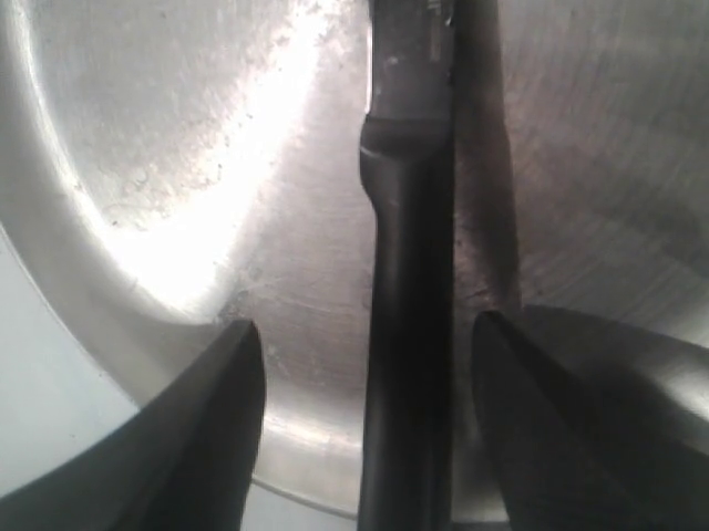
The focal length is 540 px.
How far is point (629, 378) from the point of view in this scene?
0.396 ft

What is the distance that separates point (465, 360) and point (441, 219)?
43mm

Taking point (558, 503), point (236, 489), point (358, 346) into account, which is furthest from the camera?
point (358, 346)

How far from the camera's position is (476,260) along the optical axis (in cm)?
12.9

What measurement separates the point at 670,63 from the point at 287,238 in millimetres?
97

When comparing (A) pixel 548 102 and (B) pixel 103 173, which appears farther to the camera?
(B) pixel 103 173

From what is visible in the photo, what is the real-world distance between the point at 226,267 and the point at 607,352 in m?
0.103

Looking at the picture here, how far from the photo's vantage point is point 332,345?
152 millimetres

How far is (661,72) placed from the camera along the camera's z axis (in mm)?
108

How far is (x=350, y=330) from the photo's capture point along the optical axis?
150 mm

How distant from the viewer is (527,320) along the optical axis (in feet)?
0.421

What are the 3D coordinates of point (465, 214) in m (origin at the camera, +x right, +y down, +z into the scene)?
(0.026, -0.006, 0.128)

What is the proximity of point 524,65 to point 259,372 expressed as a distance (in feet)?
0.287

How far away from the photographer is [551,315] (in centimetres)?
12.6

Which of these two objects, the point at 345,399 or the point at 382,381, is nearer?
the point at 382,381

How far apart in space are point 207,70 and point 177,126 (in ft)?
0.065

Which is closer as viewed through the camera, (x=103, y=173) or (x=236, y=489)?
(x=236, y=489)

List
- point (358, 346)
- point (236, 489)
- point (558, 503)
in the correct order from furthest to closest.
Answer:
point (358, 346), point (236, 489), point (558, 503)

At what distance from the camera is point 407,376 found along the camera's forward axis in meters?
0.109

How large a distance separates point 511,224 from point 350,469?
8.2 cm

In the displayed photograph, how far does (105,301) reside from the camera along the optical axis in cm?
17.7

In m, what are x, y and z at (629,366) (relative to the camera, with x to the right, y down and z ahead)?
(0.060, 0.028, 0.120)

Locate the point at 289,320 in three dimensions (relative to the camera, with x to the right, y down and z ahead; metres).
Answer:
(-0.018, 0.023, 0.156)
